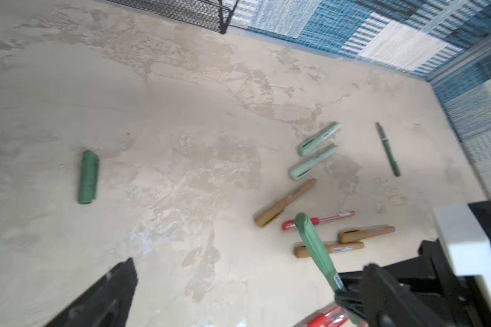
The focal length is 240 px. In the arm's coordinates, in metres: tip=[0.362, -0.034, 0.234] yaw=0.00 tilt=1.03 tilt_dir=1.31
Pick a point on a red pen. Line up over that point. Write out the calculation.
Red pen: pixel (287, 226)
Spot straight below the gripper: (170, 282)
Gap right in the image ≈ 0.157 m
Gap up in the image ≈ 0.067 m
Image right, in the arm's axes = (cos(yaw), sin(yaw)) = (cos(0.00), sin(0.00)) = (1.000, 0.000)
Image up, in the arm's axes = (-sin(yaw), cos(yaw)) = (0.000, 1.000)
Move = gap right × image right + gap up × image up = 0.157 × (1.000, 0.000) + 0.067 × (0.000, 1.000) = (0.157, 0.067) m
New position = tip + move = (0.362, -0.034) + (0.157, 0.067) = (0.519, 0.033) m
Length of the move = √(0.157² + 0.067²) = 0.171 m
Lined up to begin with (within 0.02 m)? 0.171 ≥ 0.02, so no
